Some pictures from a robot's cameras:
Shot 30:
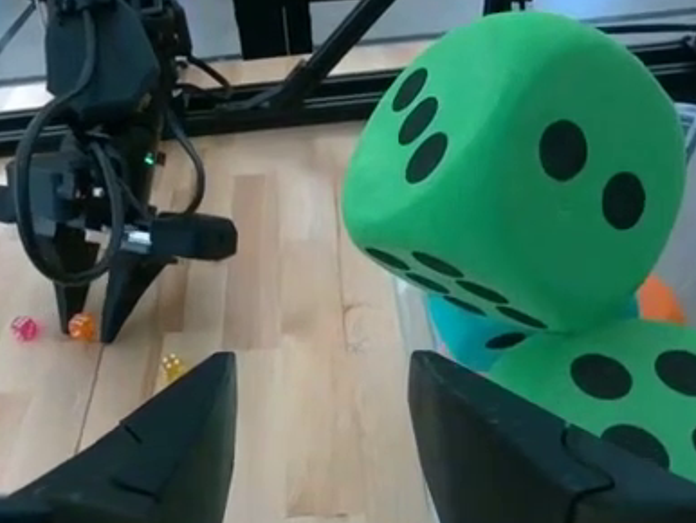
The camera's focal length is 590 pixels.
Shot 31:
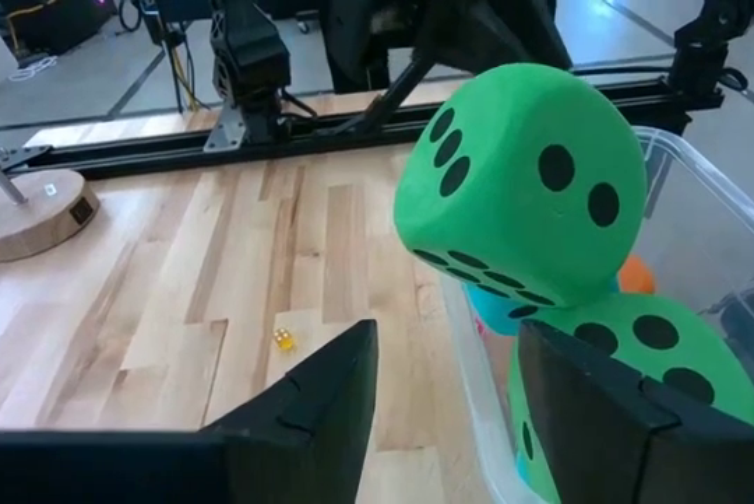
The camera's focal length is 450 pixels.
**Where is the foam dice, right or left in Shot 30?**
right

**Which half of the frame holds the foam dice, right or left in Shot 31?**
right

